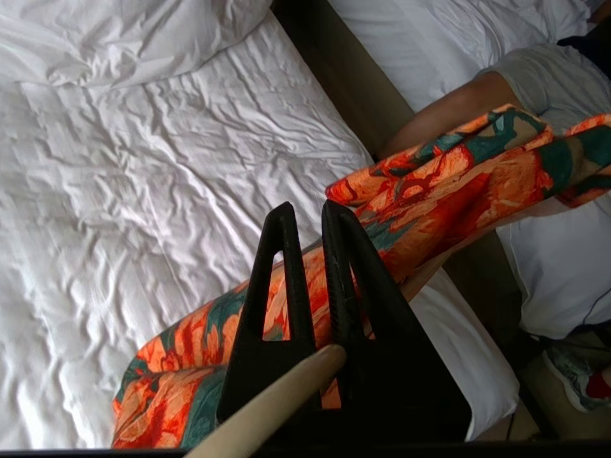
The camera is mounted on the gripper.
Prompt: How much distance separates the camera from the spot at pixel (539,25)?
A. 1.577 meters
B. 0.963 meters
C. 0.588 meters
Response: A. 1.577 meters

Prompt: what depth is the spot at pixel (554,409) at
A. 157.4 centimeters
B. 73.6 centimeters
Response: A. 157.4 centimeters

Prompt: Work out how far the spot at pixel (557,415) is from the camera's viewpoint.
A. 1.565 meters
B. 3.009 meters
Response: A. 1.565 meters

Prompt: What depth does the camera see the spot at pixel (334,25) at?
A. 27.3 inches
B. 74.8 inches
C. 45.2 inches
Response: B. 74.8 inches

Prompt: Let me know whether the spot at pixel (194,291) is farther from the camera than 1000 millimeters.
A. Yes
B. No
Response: B. No

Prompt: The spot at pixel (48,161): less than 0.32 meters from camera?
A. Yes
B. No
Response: B. No

